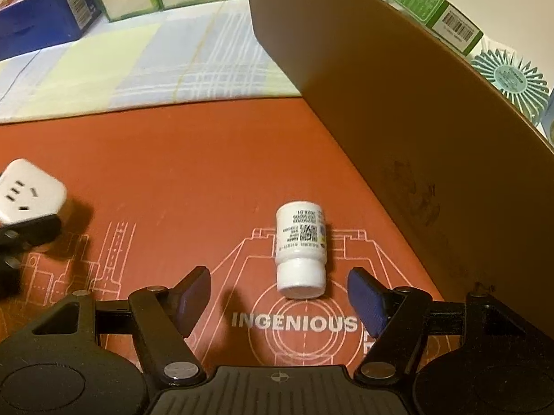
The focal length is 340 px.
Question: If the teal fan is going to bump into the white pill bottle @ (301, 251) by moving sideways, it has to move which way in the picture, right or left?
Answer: left

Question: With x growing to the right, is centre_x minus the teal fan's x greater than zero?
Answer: no

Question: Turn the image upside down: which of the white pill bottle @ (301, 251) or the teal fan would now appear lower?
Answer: the teal fan

